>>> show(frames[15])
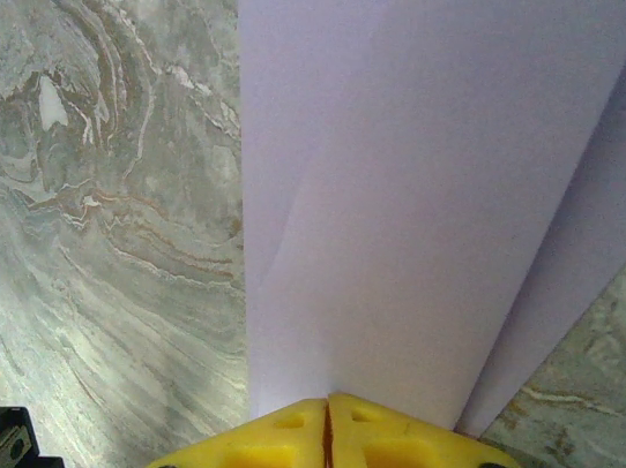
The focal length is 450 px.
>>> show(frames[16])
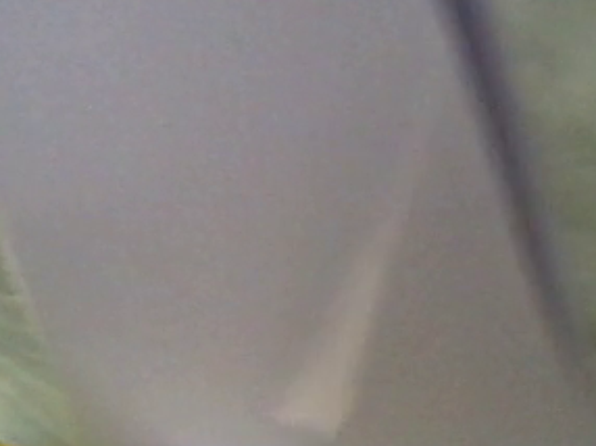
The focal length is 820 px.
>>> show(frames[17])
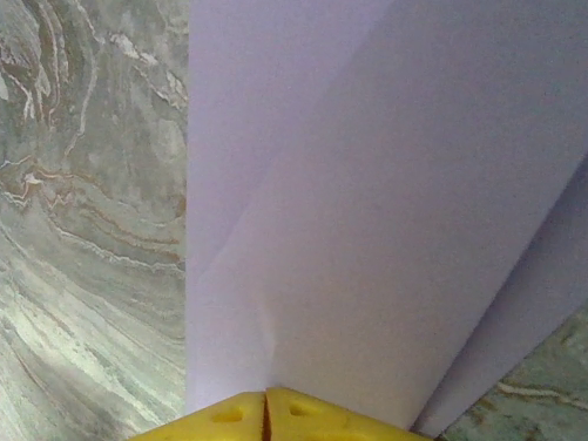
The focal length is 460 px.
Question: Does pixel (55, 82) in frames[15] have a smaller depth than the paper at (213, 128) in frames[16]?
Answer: no

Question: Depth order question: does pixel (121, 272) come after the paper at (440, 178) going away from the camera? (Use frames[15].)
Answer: yes

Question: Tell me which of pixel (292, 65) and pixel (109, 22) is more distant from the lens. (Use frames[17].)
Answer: pixel (109, 22)

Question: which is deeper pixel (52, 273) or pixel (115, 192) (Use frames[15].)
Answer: pixel (52, 273)

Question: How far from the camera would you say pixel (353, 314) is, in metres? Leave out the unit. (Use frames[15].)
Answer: 0.085

